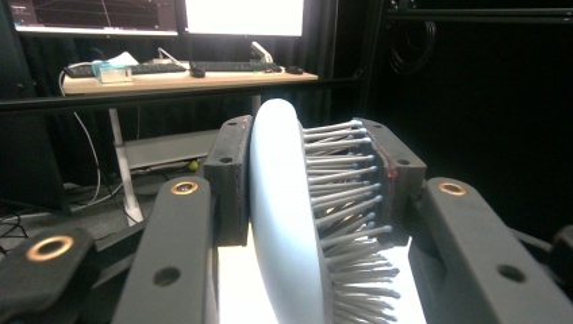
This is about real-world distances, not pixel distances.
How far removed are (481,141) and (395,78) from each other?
1.589 ft

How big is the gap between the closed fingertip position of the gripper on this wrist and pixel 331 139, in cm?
1.5

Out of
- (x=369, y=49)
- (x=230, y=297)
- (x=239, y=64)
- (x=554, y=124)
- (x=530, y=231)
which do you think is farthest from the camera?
(x=239, y=64)

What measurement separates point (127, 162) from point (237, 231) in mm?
1637

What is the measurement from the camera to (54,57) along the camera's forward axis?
1.493 m

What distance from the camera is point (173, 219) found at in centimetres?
6.6

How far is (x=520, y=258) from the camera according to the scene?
56 mm

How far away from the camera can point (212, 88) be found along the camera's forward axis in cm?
104.0

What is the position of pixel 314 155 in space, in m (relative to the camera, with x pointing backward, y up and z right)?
(-0.107, 0.003, 0.010)

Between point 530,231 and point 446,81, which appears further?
point 446,81

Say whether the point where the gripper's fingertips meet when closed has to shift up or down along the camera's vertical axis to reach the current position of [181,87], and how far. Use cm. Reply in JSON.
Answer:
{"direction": "up", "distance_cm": 25.9}

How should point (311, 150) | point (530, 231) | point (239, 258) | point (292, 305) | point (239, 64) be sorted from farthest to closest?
1. point (239, 64)
2. point (530, 231)
3. point (239, 258)
4. point (311, 150)
5. point (292, 305)

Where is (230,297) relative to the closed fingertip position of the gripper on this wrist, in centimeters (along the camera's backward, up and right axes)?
(-23.0, -16.0, -7.0)

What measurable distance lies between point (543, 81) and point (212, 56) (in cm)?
150.2

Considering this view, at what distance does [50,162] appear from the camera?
48.68 inches

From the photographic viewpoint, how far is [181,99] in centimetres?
98.2

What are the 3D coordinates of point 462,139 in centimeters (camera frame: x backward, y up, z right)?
(-116.4, 9.2, 70.0)

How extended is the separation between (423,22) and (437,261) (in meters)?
1.413

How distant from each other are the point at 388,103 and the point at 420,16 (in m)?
0.413

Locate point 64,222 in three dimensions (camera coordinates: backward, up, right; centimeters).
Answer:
(-149.2, -30.4, -114.4)

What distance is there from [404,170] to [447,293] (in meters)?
0.033

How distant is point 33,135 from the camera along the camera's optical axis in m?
1.186

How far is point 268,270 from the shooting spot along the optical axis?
0.077 m

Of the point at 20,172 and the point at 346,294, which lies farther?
the point at 20,172

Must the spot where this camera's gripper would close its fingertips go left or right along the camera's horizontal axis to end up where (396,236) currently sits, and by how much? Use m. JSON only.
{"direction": "right", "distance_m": 0.028}

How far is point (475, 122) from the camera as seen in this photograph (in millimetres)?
1113

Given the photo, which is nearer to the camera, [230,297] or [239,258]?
[230,297]
